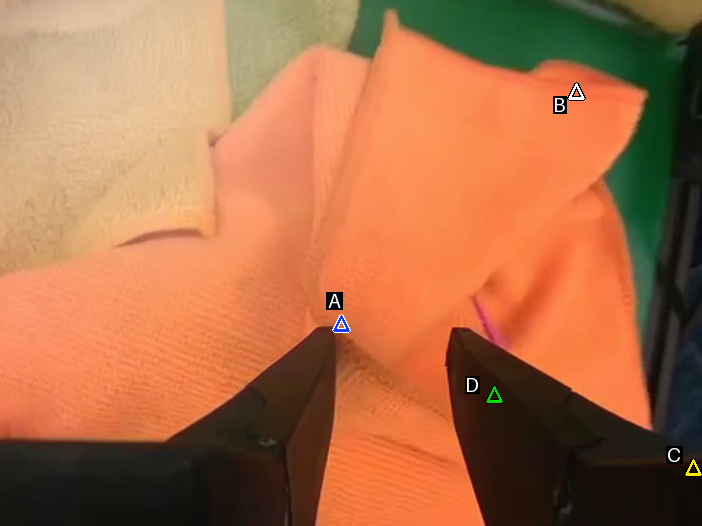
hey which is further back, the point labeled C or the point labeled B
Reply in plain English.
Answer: Comparing the point labeled C with the point labeled B, the object at greater depth is the point labeled B.
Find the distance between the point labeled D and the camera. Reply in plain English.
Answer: The estimated depth of the point labeled D from the camera is 77 mm.
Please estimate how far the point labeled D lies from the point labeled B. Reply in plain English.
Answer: The real-world distance between the point labeled D and the point labeled B is approximately 134 mm.
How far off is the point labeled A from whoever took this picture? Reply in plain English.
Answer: The depth of the point labeled A is 126 mm.
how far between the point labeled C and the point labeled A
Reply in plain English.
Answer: The straight-line distance between the point labeled C and the point labeled A is 92 mm.
